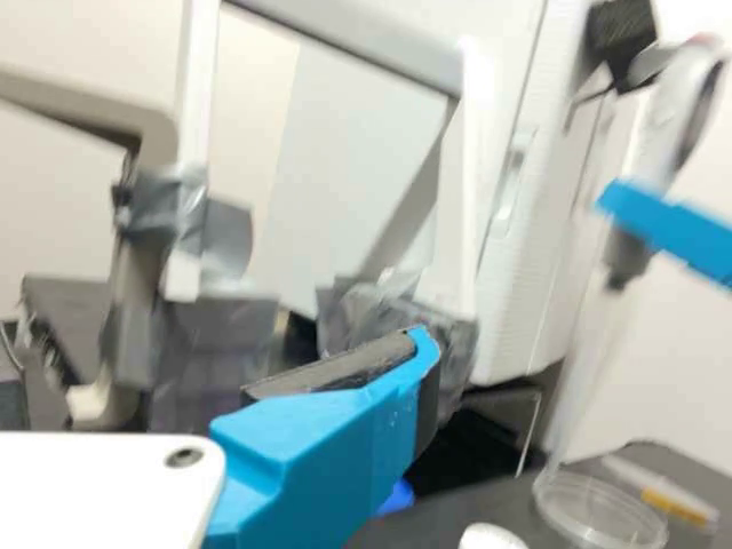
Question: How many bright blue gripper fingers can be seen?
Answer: Two

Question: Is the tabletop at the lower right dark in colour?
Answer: Yes, the tabletop there is dark.

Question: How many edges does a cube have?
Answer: Twelve

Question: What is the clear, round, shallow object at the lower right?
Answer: A petri dish

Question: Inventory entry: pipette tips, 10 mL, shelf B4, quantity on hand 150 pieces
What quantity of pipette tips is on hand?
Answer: 150 pieces

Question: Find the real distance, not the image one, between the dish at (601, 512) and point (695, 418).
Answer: approx 39.6 cm

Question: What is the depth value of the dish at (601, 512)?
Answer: I'd say 39.9 cm.

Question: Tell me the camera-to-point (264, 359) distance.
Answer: 39.9 cm or so.

